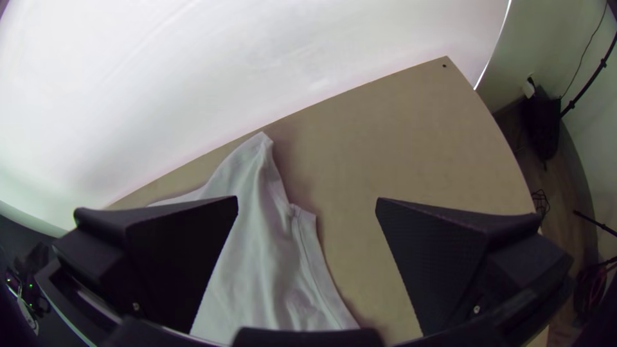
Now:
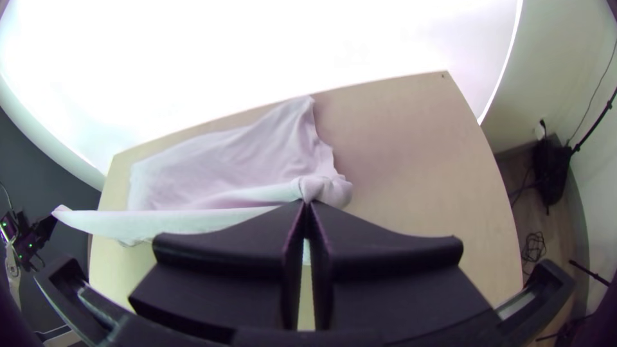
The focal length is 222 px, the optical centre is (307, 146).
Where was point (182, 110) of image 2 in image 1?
[126, 169]
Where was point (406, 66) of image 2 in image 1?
[393, 56]
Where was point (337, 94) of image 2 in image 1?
[308, 119]
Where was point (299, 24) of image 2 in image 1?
[229, 32]
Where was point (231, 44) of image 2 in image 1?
[146, 85]
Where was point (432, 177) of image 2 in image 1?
hidden
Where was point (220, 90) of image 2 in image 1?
[156, 141]
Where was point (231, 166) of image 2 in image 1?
hidden
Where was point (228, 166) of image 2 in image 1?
hidden
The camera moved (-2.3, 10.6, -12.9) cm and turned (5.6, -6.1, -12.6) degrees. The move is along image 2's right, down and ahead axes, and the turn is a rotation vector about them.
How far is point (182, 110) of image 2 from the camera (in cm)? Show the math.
Match in image 1: (126, 169)
Lens distortion: too large to triangulate
Depth by eye ≈ 54.3 cm
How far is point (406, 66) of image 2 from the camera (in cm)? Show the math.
Match in image 1: (393, 56)
Lens distortion: too large to triangulate
Depth by eye ≈ 46.1 cm
